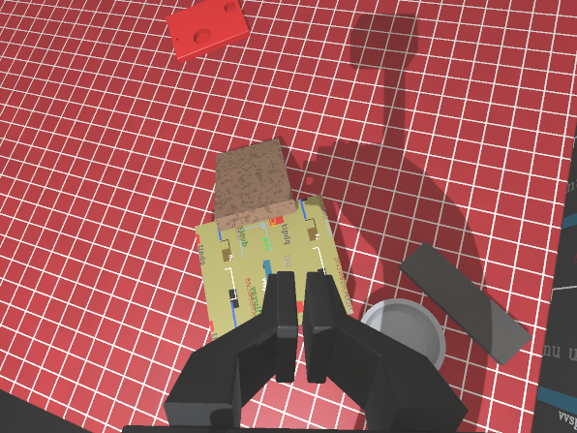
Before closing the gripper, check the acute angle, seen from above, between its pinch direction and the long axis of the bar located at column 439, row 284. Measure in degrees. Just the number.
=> 48
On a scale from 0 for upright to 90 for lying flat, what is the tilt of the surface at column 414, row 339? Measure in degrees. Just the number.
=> 90
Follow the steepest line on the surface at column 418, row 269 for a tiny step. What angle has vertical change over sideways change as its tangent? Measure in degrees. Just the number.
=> 0
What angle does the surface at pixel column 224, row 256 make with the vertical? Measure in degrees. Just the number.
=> 90
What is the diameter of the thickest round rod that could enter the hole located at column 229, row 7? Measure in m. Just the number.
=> 0.014
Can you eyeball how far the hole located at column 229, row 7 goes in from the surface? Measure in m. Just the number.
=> 0.007
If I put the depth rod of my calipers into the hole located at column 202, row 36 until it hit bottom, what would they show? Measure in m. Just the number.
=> 0.007
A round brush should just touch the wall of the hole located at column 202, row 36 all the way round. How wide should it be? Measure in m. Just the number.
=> 0.023
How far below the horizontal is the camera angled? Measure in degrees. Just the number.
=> 72
